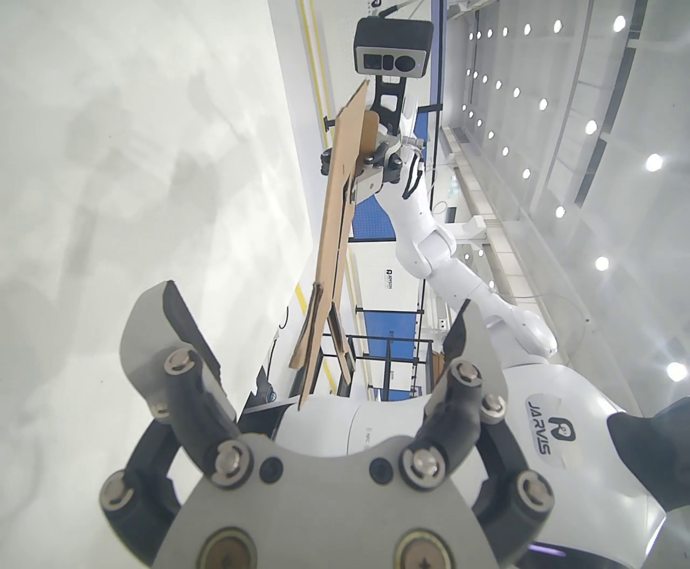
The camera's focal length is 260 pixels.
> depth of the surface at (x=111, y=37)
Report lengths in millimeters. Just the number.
194
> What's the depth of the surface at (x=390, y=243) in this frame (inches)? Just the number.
138.4
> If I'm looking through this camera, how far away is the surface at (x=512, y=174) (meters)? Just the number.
5.202
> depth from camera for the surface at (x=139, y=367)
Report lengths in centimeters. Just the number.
7.2
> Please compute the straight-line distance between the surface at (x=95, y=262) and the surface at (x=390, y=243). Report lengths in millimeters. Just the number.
3516
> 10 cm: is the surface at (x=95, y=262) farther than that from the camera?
yes
